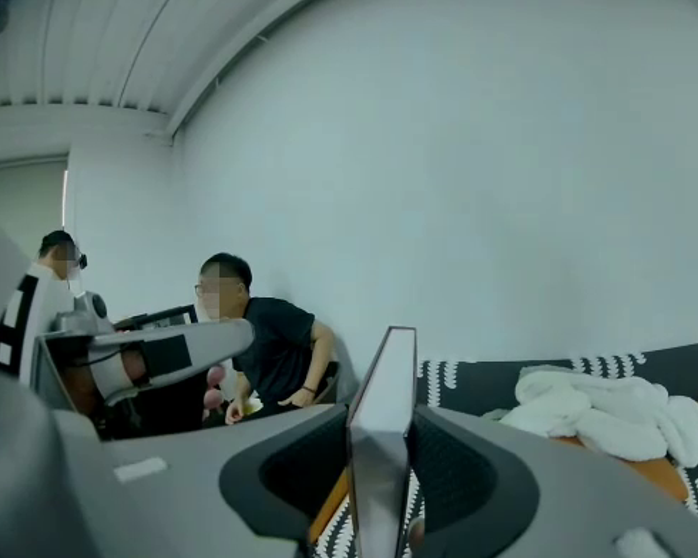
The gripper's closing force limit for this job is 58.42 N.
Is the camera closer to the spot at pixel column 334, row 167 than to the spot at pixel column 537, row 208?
no
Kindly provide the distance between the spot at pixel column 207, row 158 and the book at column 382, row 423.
196.2cm
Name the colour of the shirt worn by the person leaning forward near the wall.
Black or very dark
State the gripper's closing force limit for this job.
The closing force limit is 58.42 N.
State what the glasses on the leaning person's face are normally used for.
Helping the wearer see clearly
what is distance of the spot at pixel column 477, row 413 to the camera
57.0cm
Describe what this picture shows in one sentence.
A gripper holds a thin, upright item with a pale face in a white-walled room, with two people on the left and a crumpled white cloth on the right.
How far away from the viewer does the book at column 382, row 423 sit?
8.7cm
